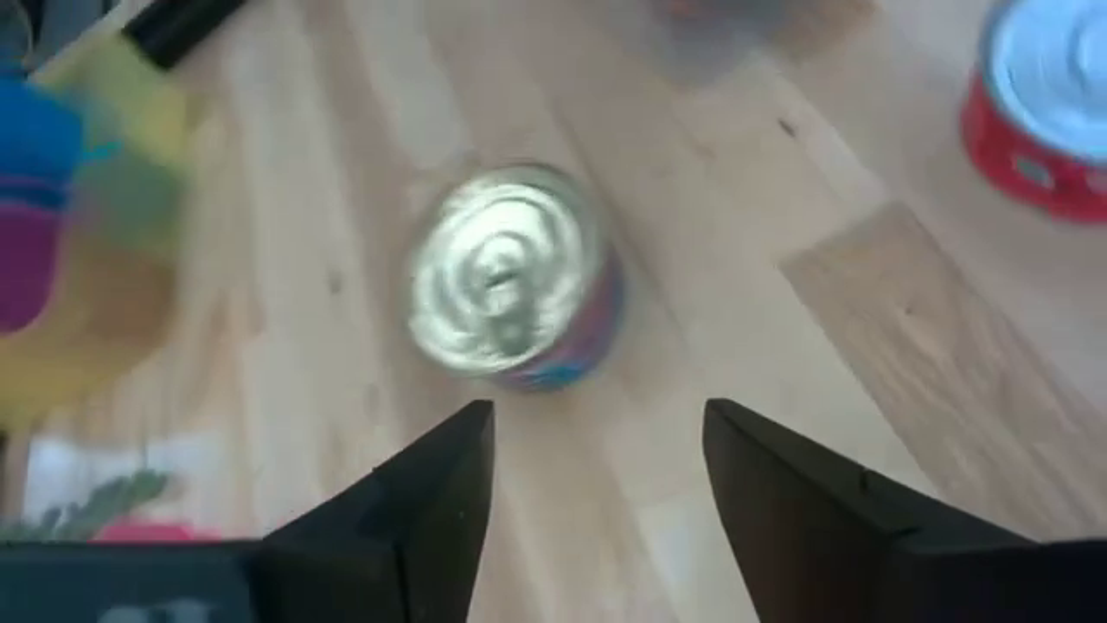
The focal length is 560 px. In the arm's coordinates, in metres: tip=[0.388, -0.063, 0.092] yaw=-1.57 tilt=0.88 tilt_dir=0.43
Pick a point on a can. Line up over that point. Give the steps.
Can: at (516, 269)
Going straight down, the gripper lands at: (719, 480)
Gap right in the picture ≈ -0.054 m
Gap up in the picture ≈ 0.073 m
Picture right, in the arm's axes = (cos(yaw), sin(yaw)) = (cos(-1.57), sin(-1.57)) = (0.001, -1.000)
Picture up, in the arm's axes = (-sin(yaw), cos(yaw)) = (1.000, 0.001)
Move = gap right × picture right + gap up × picture up = -0.054 × (0.001, -1.000) + 0.073 × (1.000, 0.001) = (0.073, 0.054) m
New position = tip + move = (0.388, -0.063) + (0.073, 0.054) = (0.461, -0.009) m
Length of the move = √(0.073² + 0.054²) = 0.091 m
Already lined up (within 0.02 m)? 0.091 ≥ 0.02, so no
